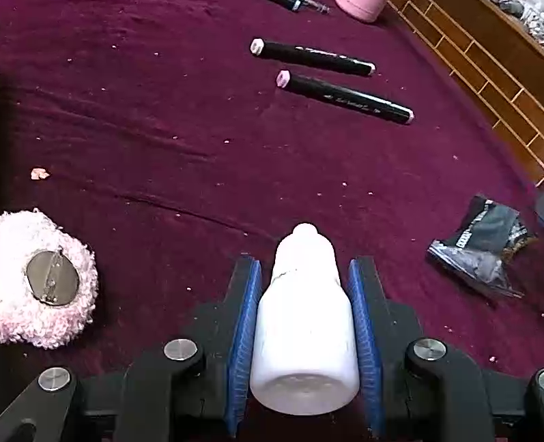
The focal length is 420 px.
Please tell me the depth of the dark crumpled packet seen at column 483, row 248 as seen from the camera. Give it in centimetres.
about 26.3 centimetres
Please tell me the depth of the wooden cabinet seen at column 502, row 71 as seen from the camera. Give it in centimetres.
about 91.1 centimetres
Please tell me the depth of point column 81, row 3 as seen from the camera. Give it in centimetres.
about 29.5 centimetres
